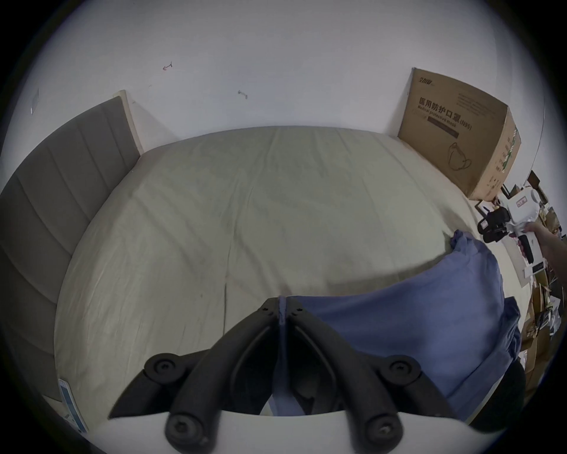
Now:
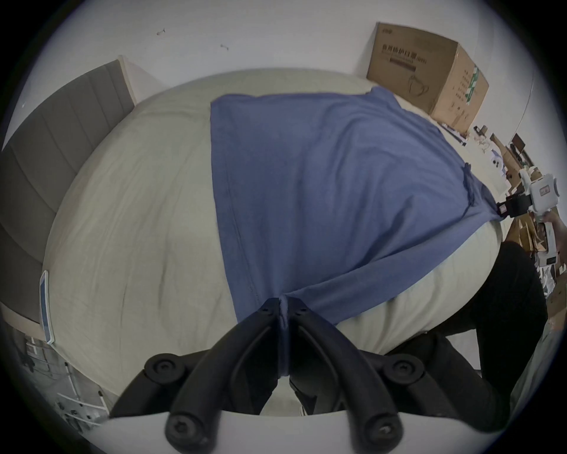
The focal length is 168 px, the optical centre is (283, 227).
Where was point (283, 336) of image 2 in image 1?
on the gripper
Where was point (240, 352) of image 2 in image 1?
on the gripper
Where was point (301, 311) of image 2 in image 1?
on the gripper
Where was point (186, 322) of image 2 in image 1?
out of view
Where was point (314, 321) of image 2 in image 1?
on the gripper
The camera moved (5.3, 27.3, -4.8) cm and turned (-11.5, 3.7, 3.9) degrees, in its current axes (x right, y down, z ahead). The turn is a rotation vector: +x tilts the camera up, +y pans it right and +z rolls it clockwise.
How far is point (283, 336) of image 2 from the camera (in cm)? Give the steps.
Same point in image 1: it moves with the camera, so can't triangulate
Estimated depth ≈ 8.5 cm
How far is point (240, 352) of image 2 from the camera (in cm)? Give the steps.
Same point in image 1: it moves with the camera, so can't triangulate
Estimated depth ≈ 5.4 cm
